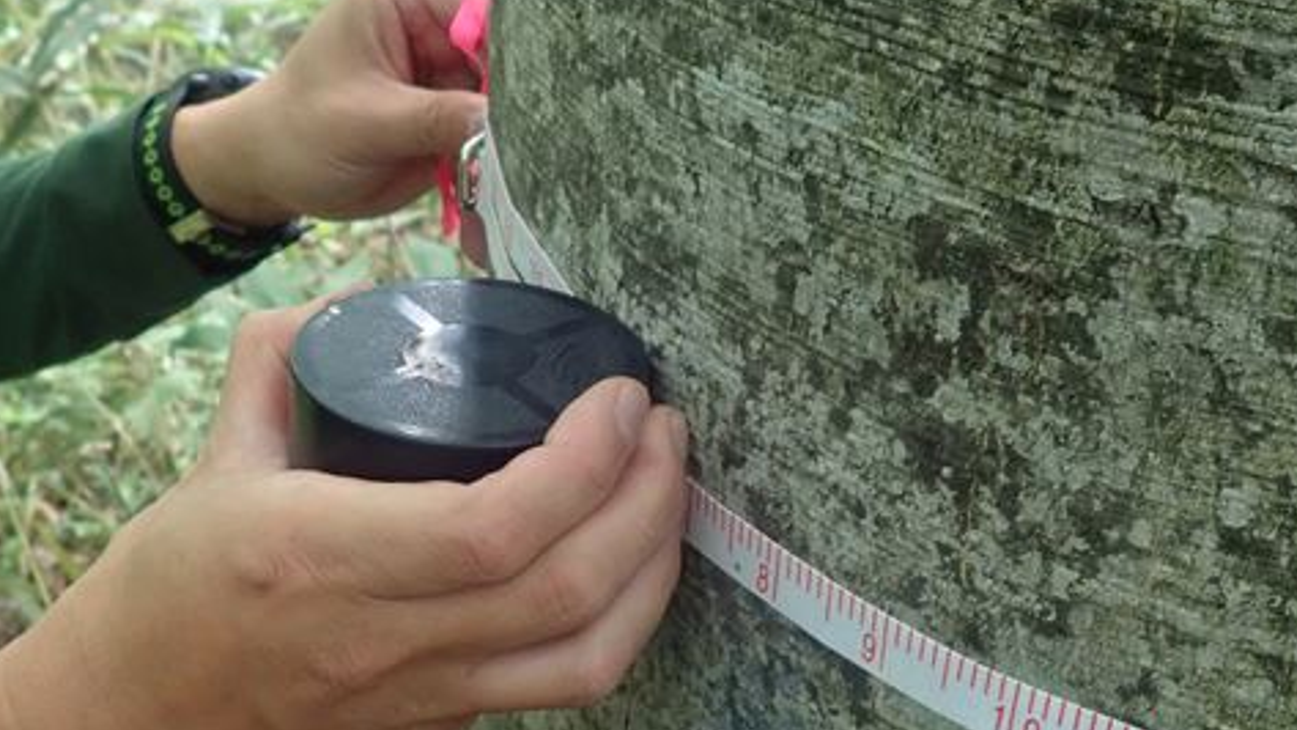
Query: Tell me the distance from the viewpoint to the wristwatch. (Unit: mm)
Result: approx. 735 mm
